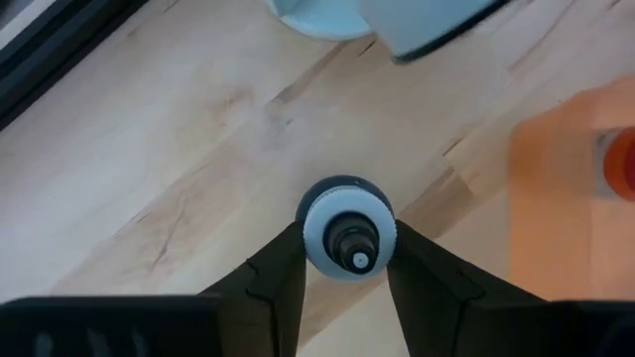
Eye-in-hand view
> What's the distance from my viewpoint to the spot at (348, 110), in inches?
7.8in
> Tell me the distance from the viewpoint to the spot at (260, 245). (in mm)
205mm
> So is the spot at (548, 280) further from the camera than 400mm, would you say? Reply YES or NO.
NO
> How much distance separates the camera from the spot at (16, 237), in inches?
8.2in
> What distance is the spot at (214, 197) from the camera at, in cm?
20.4cm
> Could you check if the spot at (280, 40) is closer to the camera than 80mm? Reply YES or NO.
NO
